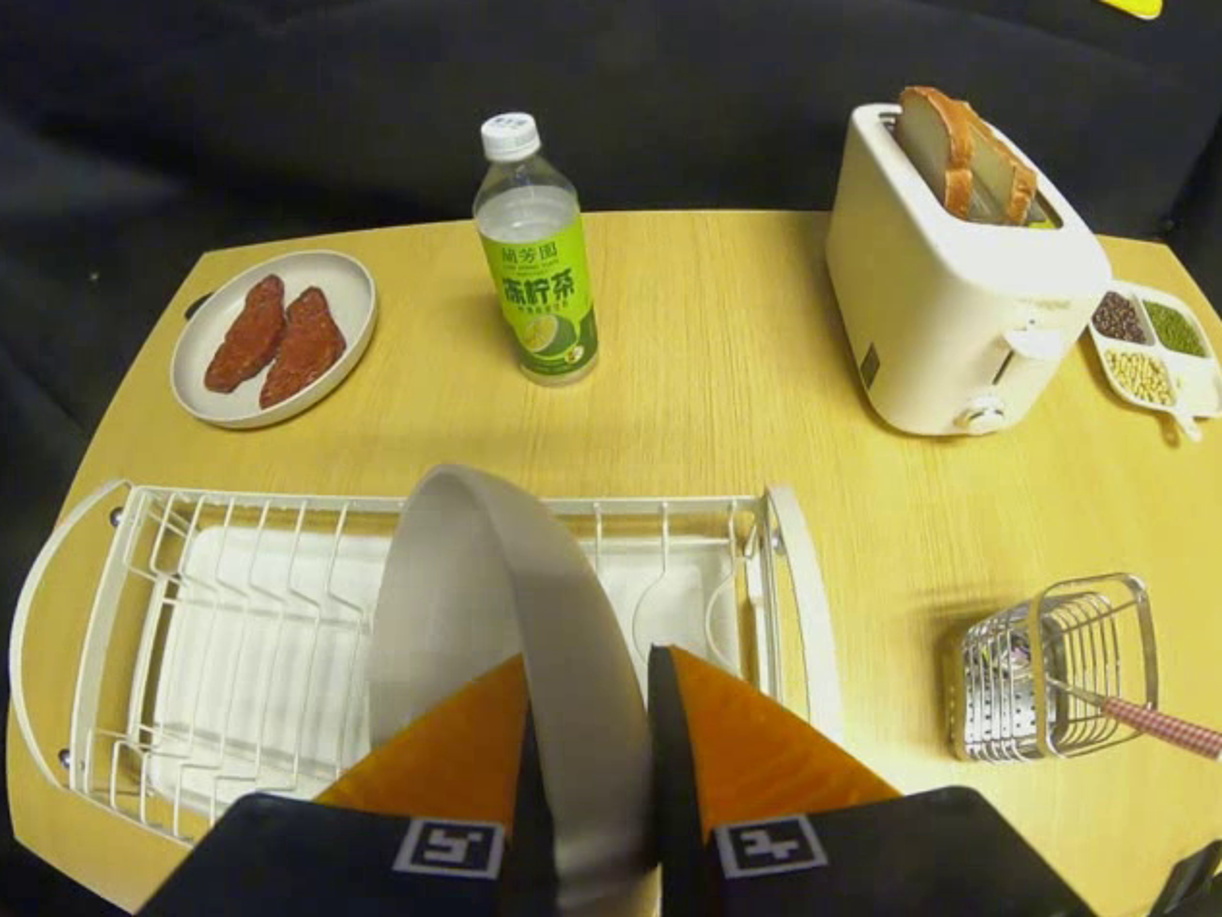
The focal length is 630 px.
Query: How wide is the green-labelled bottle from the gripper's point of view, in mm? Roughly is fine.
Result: 59
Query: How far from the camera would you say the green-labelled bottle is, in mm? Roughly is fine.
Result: 346
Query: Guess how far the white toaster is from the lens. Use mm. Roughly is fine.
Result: 287
